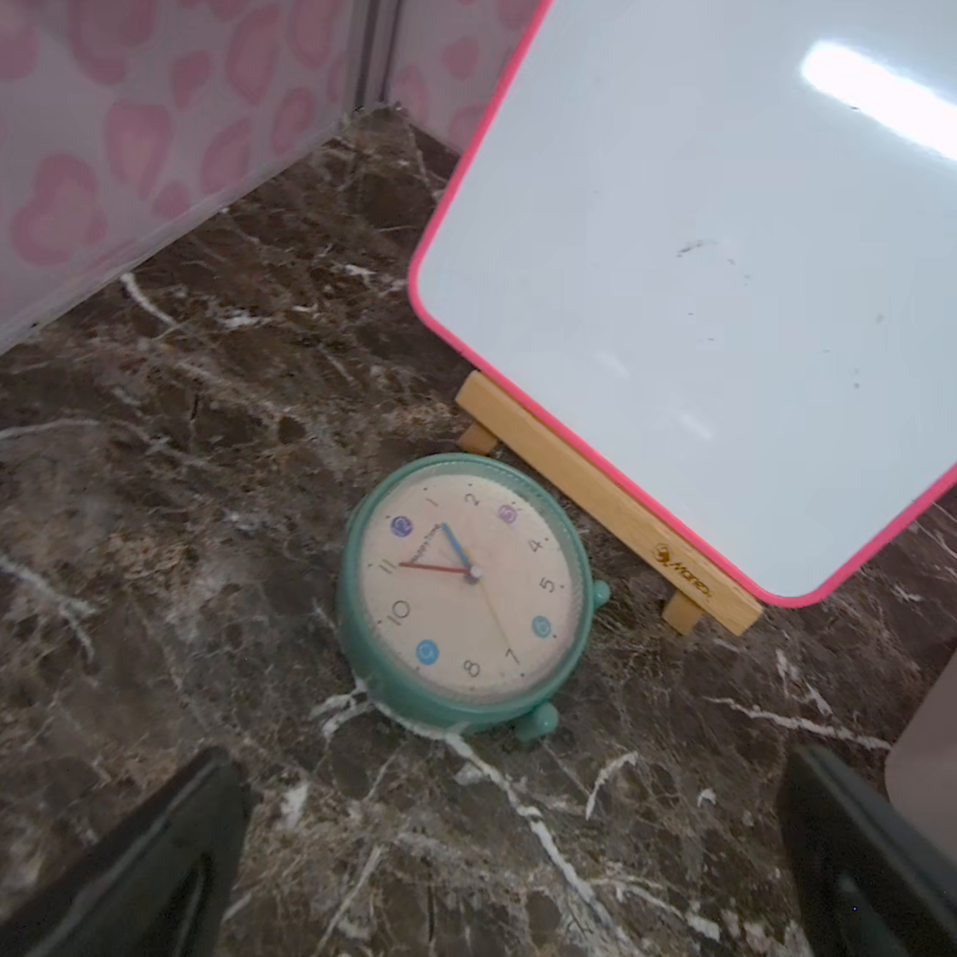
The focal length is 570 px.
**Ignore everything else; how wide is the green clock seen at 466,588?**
118 mm

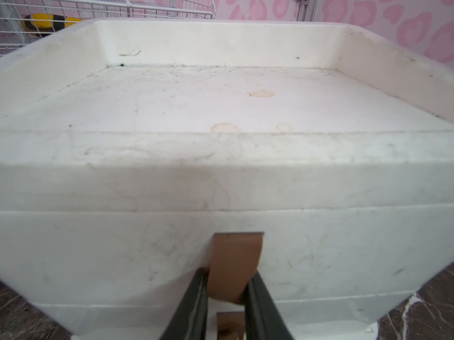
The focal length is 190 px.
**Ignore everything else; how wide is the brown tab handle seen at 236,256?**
19 mm

